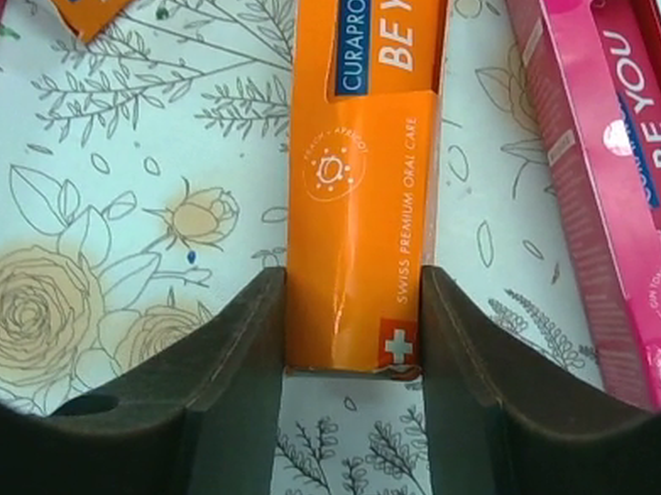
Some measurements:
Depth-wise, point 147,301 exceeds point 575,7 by 3.4 cm.
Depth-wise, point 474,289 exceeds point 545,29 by 2.7 cm.
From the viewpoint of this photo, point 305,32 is 14.8 cm away.
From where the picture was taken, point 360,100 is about 14.4 cm away.
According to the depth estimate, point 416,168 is 14.3 cm from the camera.
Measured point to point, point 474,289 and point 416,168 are 5.7 cm apart.
